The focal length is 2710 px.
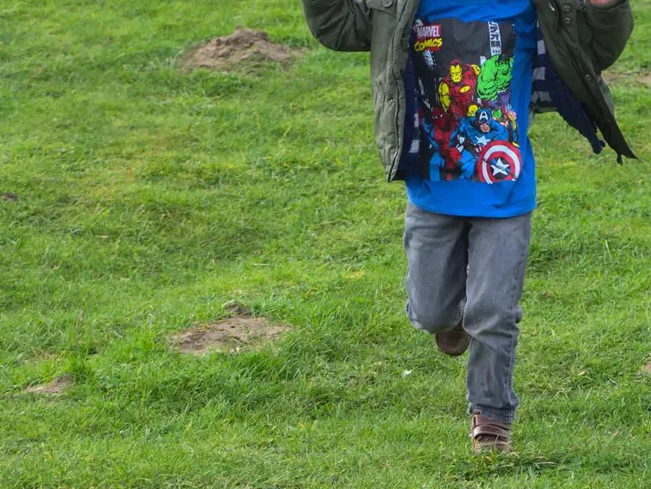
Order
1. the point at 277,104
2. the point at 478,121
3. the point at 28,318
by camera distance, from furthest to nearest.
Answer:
the point at 277,104
the point at 28,318
the point at 478,121

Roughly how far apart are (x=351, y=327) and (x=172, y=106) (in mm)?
6124

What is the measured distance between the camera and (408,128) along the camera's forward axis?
9.50 metres

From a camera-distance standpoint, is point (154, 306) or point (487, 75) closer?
point (487, 75)

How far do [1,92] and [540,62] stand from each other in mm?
9007

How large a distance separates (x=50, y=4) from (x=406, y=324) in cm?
963

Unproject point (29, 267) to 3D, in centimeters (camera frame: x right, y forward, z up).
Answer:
(-151, 1391, -11)

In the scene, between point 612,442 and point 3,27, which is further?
point 3,27

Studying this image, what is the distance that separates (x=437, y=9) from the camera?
9.60m

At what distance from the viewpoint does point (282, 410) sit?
11.1 m

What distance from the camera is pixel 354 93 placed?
1872cm

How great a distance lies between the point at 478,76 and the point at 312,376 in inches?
94.9

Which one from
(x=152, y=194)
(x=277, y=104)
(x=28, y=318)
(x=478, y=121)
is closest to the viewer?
(x=478, y=121)

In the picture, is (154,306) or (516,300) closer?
(516,300)

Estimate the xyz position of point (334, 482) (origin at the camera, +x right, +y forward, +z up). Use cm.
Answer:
(3, 959, -84)

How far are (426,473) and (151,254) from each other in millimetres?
4918

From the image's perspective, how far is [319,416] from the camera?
1098 cm

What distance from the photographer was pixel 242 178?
16169 mm

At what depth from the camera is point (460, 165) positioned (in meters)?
9.54

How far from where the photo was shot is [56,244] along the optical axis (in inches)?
566

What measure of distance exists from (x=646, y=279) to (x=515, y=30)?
403 cm

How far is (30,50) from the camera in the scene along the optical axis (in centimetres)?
1970

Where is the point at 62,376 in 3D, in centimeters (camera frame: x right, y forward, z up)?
(-111, 1153, -55)
